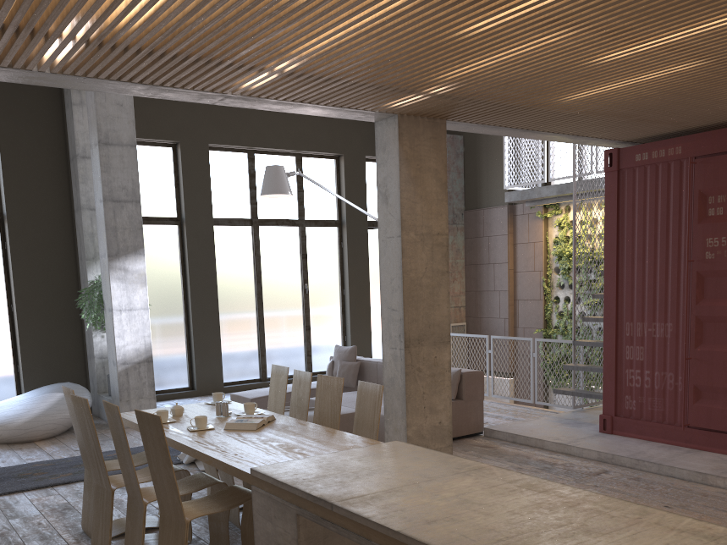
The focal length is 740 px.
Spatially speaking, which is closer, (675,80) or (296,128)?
(675,80)

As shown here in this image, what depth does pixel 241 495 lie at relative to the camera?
4.63 metres

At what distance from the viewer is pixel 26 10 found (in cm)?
382

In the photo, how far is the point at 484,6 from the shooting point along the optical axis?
13.0 feet

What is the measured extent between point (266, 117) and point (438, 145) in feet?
24.9

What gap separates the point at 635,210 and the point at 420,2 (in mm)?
4854

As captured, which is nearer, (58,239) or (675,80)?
(675,80)

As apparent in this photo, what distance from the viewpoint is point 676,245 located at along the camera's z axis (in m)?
7.53

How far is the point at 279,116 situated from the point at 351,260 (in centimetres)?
292

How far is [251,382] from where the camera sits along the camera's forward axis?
13480 mm

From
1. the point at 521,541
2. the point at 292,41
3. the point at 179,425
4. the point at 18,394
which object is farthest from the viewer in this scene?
the point at 18,394

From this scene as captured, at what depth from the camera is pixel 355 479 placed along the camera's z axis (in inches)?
144

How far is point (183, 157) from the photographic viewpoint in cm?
1276

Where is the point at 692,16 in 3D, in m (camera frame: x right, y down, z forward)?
(1.78, -1.36, 4.23)

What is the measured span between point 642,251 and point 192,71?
16.5 ft

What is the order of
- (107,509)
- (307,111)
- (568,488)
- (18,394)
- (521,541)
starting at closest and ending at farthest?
1. (521,541)
2. (568,488)
3. (107,509)
4. (307,111)
5. (18,394)

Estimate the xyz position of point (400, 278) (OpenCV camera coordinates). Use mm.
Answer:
(318, 53, 6394)

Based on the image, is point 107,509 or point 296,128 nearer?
point 107,509

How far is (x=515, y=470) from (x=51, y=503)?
438 cm

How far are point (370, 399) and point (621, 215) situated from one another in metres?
4.23

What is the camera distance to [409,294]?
6.41 meters

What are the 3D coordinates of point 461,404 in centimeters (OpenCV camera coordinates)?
(115, 153, 855)

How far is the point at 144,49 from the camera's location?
4.48 metres
